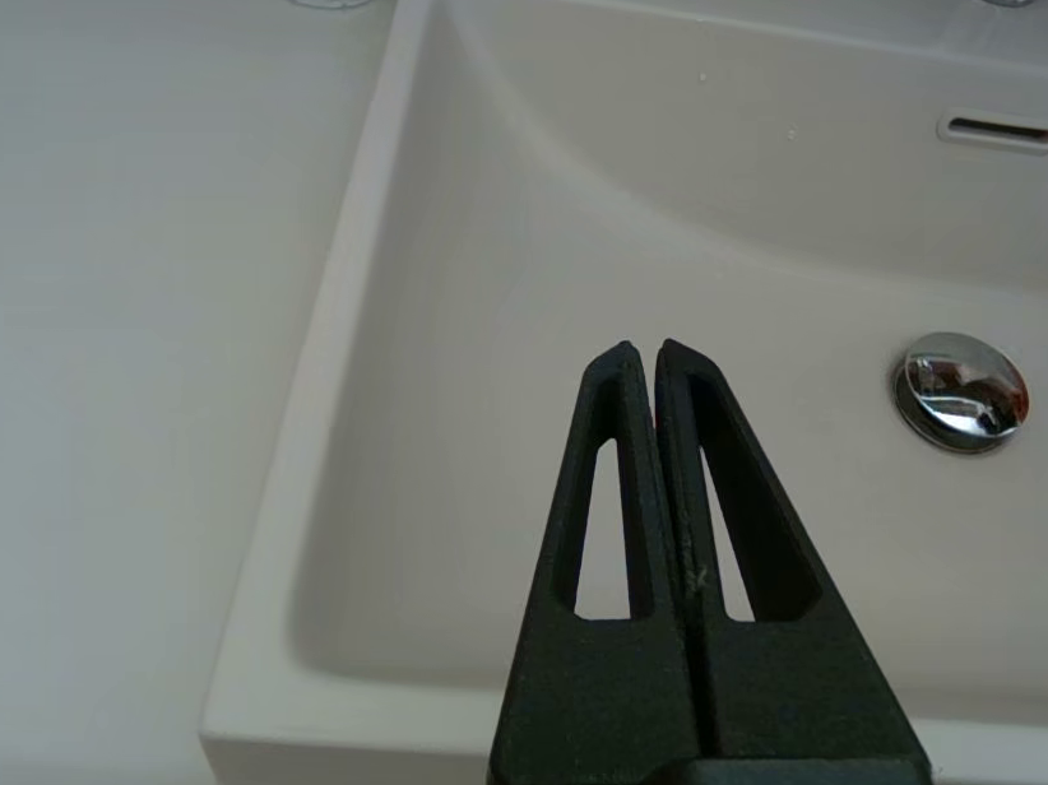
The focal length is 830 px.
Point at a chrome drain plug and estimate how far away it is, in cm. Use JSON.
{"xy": [956, 379], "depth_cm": 44.0}
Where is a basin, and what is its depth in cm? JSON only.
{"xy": [729, 145], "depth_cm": 44.2}
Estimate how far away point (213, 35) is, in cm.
43.9
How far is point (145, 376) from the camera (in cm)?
33.4
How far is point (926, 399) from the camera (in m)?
0.43
